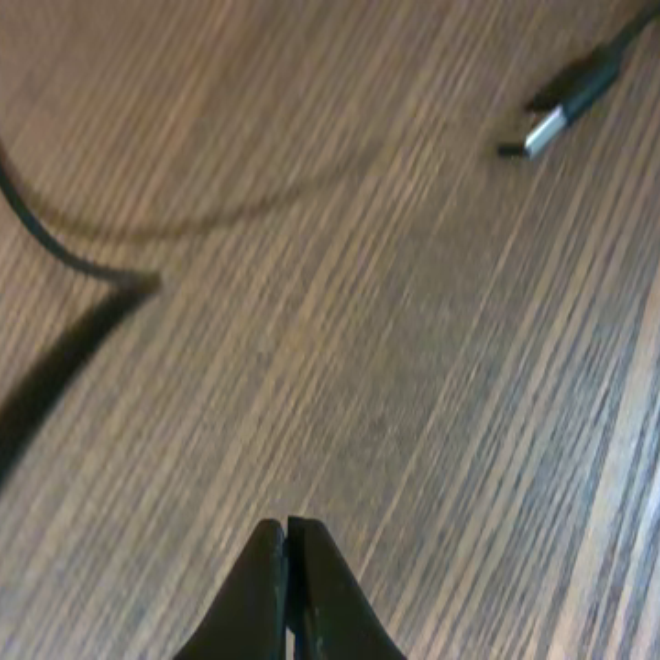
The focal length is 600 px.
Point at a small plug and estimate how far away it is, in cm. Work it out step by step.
Location: (585, 79)
Endpoints: (504, 155), (616, 51)
Size in pixels = √((616 − 504)² + (155 − 51)²) = 153 px
Actual size ≈ 4.0 cm
Depth = focal length × actual size ÷ size in pixels = 600 × 4.0 ÷ 153 = 15.7 cm
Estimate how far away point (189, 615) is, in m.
0.127
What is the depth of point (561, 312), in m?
0.136
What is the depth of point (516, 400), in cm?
13.1
